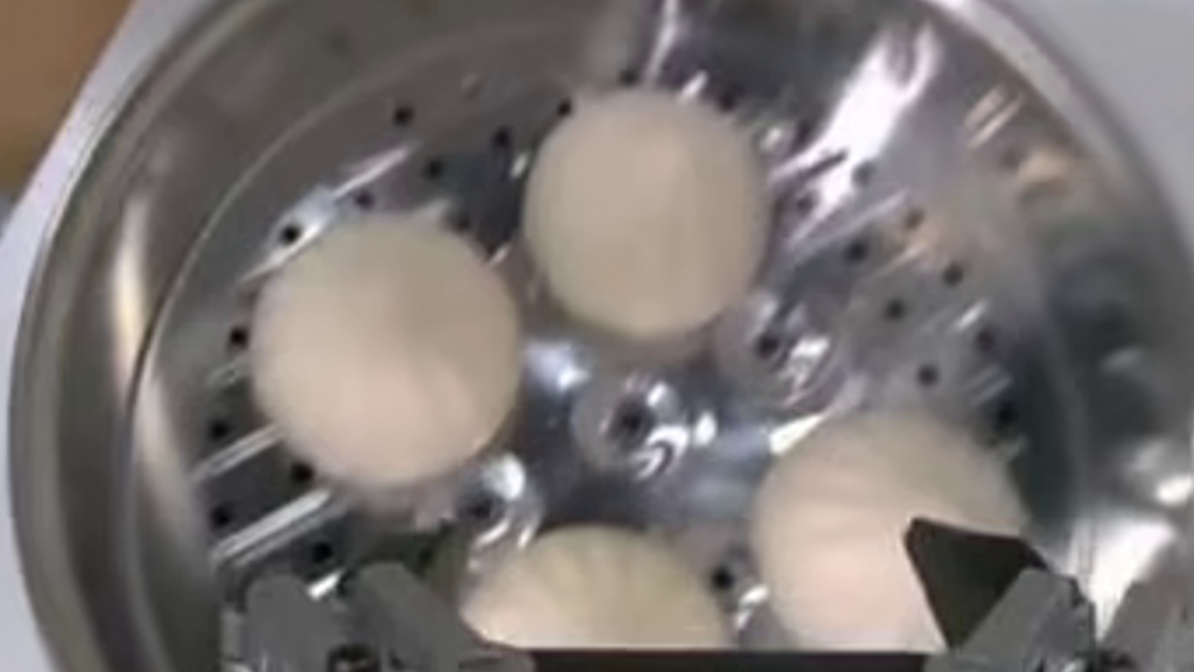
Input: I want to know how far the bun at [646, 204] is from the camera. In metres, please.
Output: I'd say 0.324 metres.
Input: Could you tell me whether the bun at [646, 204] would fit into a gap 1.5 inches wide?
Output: Nope.
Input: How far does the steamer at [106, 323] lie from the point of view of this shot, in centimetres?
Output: The depth is 29.7 centimetres.
